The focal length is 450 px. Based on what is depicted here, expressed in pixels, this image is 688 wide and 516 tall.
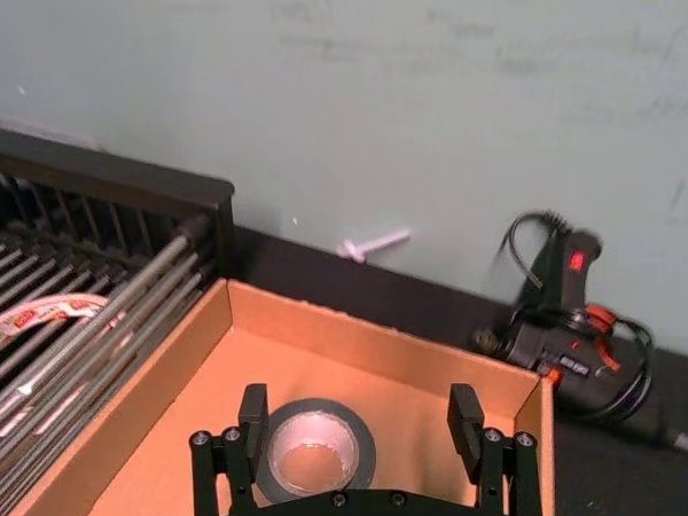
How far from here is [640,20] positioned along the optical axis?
0.739 feet

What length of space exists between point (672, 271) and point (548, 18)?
0.581 ft

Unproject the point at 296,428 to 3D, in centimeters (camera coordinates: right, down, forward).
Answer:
(-2.5, 8.8, 23.2)

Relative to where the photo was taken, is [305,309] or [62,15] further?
[62,15]

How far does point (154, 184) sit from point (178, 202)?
0.082 ft

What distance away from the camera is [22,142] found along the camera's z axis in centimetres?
31.8

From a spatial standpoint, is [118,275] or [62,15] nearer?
[118,275]

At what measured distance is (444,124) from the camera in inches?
11.48

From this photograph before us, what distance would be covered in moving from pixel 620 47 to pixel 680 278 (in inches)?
6.01

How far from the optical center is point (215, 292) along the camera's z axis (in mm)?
276

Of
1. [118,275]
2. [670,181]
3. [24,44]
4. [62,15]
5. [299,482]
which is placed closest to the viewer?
[299,482]

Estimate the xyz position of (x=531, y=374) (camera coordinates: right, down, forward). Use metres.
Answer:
(0.101, 0.063, 0.242)

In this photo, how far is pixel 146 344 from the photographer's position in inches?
9.62

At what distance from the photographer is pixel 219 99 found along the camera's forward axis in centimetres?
34.7

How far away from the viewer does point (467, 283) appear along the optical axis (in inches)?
13.97

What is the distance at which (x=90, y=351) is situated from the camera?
0.202 meters

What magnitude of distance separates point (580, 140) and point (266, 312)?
0.714ft
